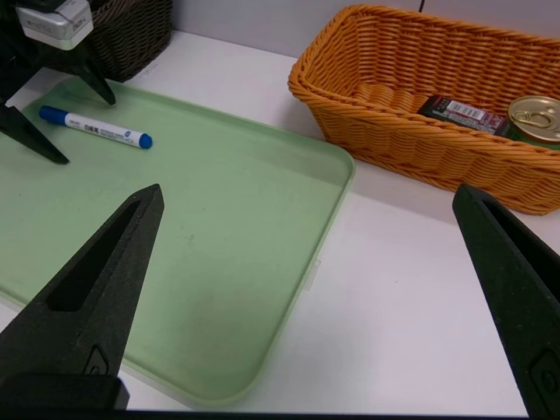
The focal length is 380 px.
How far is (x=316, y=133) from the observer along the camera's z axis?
0.423 meters

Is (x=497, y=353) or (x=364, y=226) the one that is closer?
(x=497, y=353)

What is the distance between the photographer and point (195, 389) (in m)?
0.253

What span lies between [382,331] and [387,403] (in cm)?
5.0

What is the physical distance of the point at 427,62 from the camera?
17.04 inches

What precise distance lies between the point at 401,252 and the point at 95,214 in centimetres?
27.7

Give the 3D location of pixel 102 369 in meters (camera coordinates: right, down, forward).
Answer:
(-0.036, 0.032, 0.075)

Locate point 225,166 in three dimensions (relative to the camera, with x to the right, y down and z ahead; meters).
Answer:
(-0.056, -0.044, 0.386)

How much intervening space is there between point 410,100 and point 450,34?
0.254ft

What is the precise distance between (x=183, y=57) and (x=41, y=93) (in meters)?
0.187

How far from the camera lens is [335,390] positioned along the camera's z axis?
0.254 meters

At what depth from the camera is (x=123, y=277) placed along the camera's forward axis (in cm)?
8.7

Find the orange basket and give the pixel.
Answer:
(423, 151)

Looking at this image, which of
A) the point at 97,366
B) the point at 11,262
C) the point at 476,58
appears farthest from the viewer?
the point at 476,58

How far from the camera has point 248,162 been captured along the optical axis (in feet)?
1.277

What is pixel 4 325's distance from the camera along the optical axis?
0.281 m

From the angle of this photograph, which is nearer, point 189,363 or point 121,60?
point 189,363

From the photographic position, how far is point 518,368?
0.276 ft
